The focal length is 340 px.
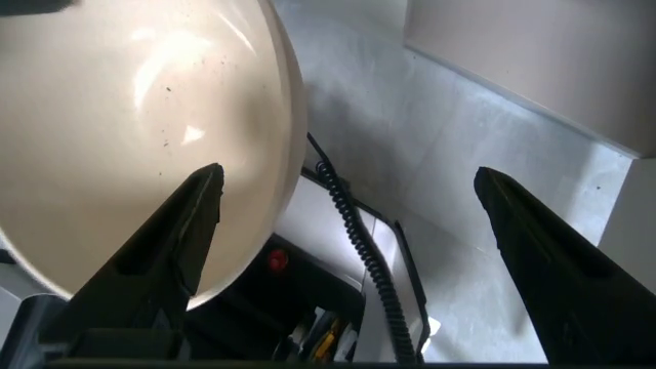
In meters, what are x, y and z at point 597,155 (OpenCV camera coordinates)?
(0.464, -0.049, 0.581)

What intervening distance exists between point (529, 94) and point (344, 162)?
0.330m

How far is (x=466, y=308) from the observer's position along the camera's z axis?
656 mm

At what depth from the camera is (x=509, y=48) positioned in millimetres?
499

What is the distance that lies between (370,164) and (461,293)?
307 mm

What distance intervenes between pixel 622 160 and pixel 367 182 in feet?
1.417

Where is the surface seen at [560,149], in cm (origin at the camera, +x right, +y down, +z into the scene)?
(40.9, -6.1, 59.4)

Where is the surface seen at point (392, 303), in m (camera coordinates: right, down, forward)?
(0.081, 0.152, 0.426)

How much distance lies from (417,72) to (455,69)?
111 millimetres

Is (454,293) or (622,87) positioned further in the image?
(454,293)

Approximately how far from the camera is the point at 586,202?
591 millimetres

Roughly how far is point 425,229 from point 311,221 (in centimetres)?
30.0

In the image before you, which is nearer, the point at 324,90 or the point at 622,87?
the point at 622,87

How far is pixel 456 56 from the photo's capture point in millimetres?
517

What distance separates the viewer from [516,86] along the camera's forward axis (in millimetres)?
505

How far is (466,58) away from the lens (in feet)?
1.688

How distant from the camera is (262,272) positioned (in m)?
0.470

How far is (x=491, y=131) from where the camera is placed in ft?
2.019

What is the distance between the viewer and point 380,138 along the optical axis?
2.157ft

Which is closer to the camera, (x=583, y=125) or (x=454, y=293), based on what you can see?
(x=583, y=125)

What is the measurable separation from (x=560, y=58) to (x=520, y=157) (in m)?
0.181
